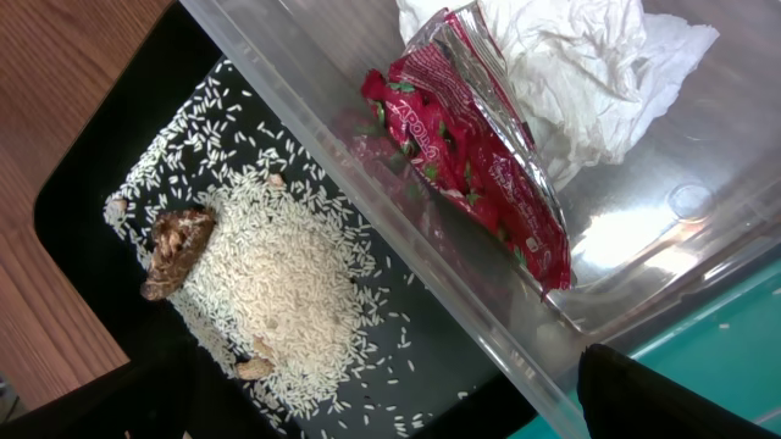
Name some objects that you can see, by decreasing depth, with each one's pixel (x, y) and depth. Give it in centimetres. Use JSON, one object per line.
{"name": "brown dried food piece", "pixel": [258, 367], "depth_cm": 25.2}
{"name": "brown dried food piece", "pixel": [259, 345], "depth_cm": 25.1}
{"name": "brown dried food piece", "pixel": [179, 239], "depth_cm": 23.8}
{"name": "black tray", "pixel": [176, 56], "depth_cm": 22.5}
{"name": "teal plastic object", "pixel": [727, 353], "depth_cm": 18.8}
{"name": "clear plastic bin", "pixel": [697, 199], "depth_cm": 18.5}
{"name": "red snack wrapper", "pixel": [448, 107], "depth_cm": 17.1}
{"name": "crumpled white tissue", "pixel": [588, 78], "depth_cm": 16.6}

